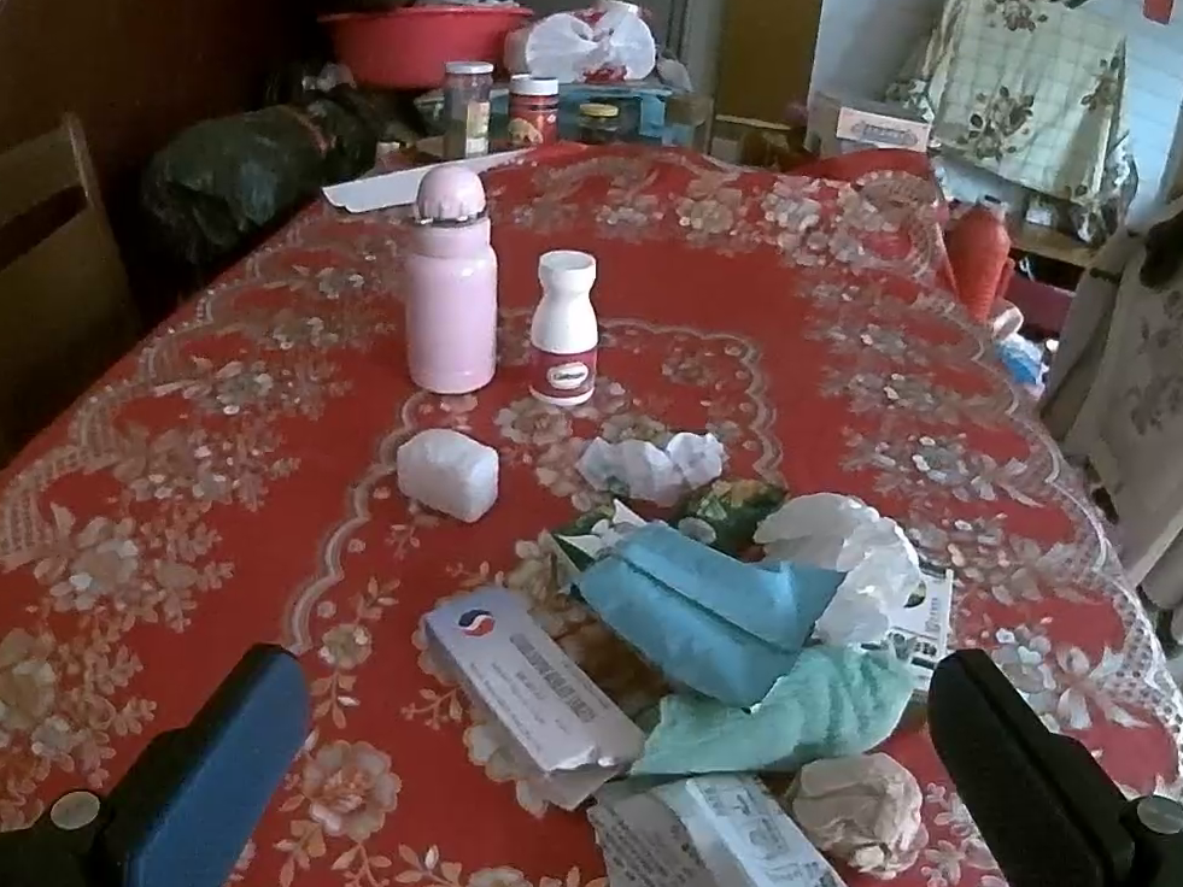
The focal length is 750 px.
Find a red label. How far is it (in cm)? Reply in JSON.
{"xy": [567, 376], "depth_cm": 53.1}
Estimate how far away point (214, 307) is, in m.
0.643
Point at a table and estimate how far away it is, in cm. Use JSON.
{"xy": [871, 318], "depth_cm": 74.0}
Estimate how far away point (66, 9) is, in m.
0.755
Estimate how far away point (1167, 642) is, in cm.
82.7
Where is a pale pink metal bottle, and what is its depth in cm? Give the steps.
Position in the image: (451, 300)
Endpoints: (408, 279), (497, 279)
Apparent size = 497 − 408 = 89 px
Actual size ≈ 6.3 cm
Depth = focal length × actual size / apparent size = 750 × 6.3 / 89 = 53.1 cm
